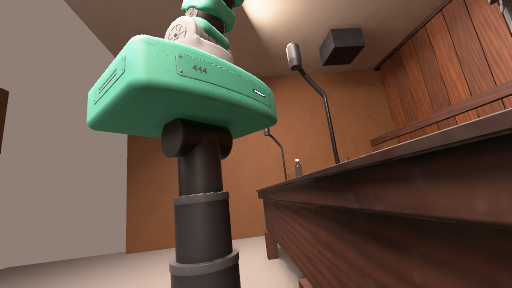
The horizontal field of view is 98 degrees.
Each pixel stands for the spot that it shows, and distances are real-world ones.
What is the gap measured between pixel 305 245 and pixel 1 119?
5681 millimetres

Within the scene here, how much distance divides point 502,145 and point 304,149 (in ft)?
13.61

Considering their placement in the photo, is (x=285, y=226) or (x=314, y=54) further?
(x=314, y=54)

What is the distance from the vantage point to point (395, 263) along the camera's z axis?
0.44 metres

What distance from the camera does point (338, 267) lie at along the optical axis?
719 millimetres

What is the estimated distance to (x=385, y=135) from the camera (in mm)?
3723

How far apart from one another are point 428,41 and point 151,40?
14.536 feet

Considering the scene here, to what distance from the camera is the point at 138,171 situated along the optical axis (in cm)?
397.3

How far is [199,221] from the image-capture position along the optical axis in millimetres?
435

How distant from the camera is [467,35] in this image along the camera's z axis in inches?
113.76

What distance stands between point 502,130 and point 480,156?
0.05 metres

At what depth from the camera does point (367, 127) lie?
4494 mm

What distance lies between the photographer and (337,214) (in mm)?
689

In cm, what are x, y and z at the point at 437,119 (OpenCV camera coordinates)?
(224.2, -30.3, 275.4)

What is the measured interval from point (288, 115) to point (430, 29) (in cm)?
255.1

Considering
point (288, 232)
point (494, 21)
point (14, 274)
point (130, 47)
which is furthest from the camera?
point (14, 274)

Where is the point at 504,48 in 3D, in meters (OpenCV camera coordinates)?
(2.808, -1.079, 2.519)

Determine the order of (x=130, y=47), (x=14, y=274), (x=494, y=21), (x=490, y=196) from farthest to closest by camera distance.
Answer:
(x=14, y=274), (x=494, y=21), (x=130, y=47), (x=490, y=196)

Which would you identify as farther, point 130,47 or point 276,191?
point 276,191

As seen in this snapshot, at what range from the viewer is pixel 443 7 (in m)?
3.15

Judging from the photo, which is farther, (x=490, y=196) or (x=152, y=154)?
(x=152, y=154)

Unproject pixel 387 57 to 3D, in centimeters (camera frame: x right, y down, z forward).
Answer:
(254.6, -167.5, 431.7)

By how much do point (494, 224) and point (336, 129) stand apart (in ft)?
14.59
